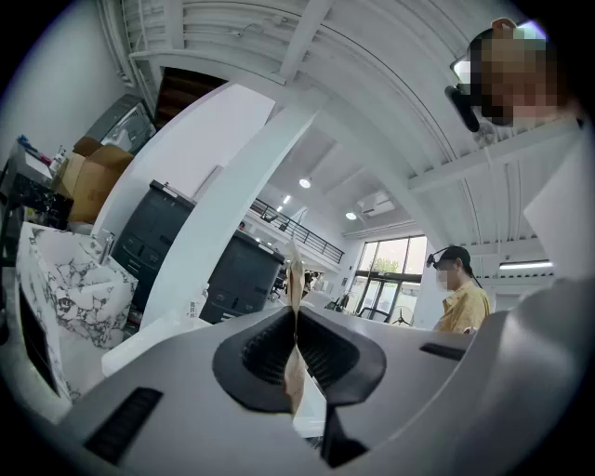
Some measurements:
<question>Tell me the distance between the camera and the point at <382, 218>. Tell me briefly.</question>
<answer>Approximately 5.39 metres.</answer>
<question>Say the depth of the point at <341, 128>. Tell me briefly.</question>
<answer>About 1.10 metres.</answer>
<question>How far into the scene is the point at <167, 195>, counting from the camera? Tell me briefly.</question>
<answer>Depth: 0.74 metres.</answer>
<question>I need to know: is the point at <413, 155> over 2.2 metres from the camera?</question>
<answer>Nope.</answer>
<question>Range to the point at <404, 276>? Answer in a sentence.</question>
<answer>The point at <404, 276> sits about 4.25 metres away.</answer>
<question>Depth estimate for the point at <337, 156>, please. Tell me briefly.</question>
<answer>Maybe 4.34 metres.</answer>
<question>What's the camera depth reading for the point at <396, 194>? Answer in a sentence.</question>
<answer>The camera is 1.50 metres from the point at <396, 194>.</answer>
